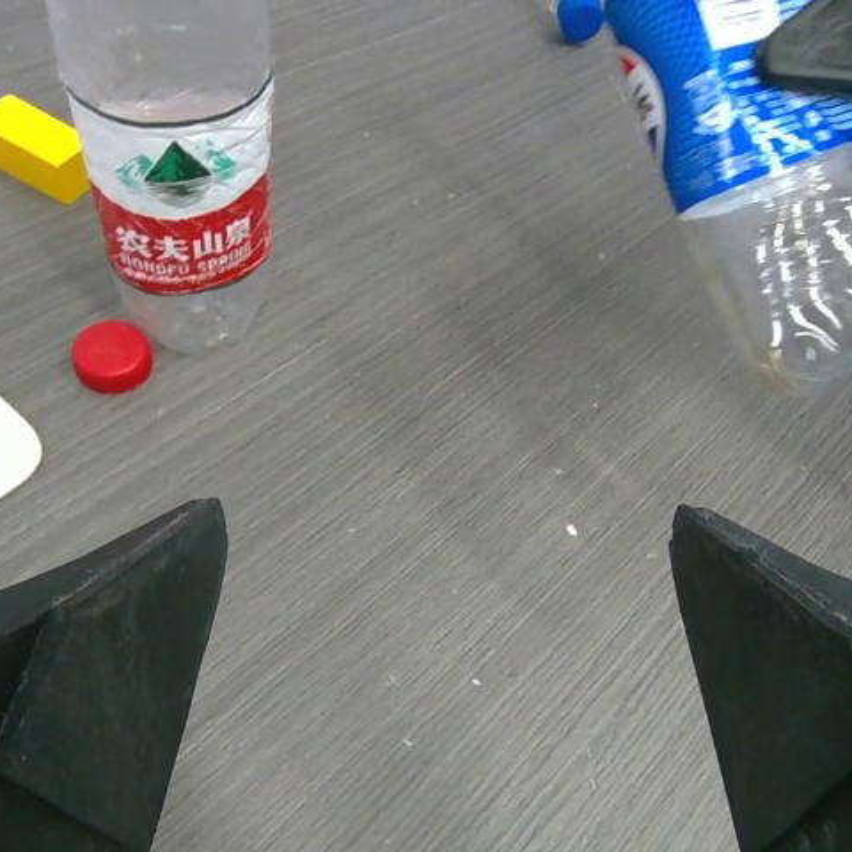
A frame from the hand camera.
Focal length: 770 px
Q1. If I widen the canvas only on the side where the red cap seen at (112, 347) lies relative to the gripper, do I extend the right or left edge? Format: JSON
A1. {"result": "left"}

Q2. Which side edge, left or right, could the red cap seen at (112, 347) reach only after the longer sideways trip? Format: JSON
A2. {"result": "right"}

